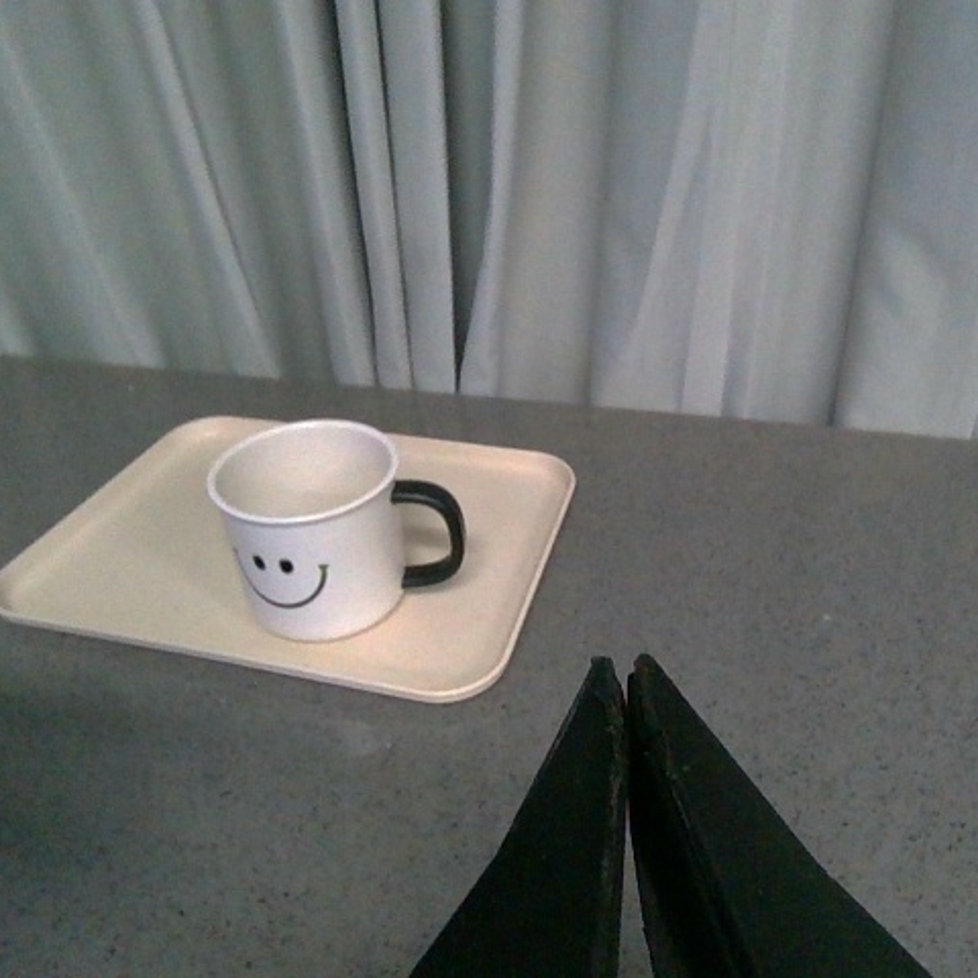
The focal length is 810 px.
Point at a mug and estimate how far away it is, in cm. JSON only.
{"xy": [306, 494], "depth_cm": 46.9}
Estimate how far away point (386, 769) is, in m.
0.368
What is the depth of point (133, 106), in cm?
61.0
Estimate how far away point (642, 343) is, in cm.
60.6
